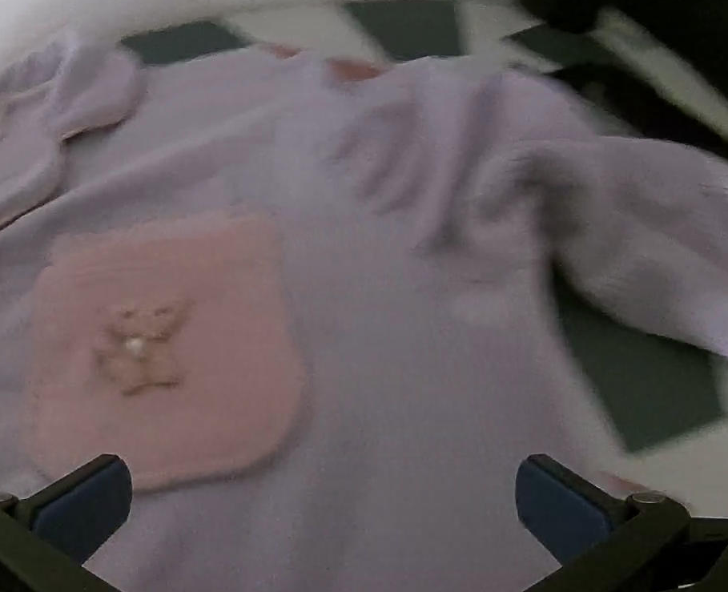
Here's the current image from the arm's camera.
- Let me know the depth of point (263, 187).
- The camera is 276 mm from point (263, 187).
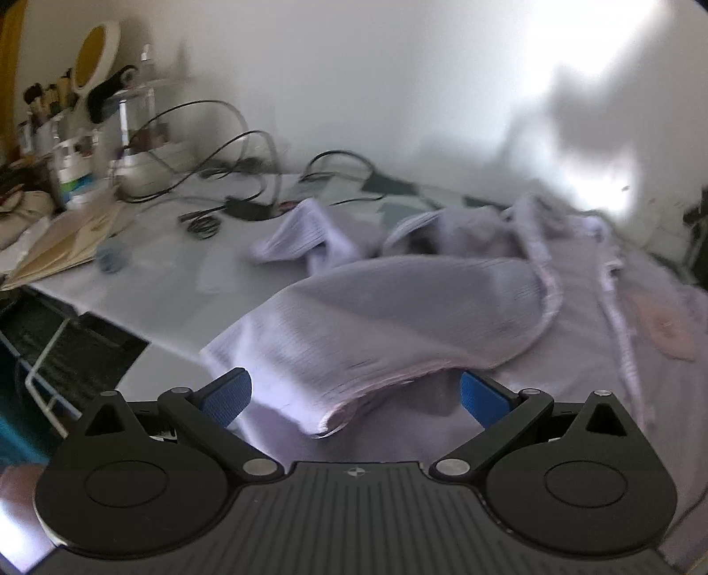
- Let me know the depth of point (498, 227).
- The camera is 375 mm from point (498, 227).
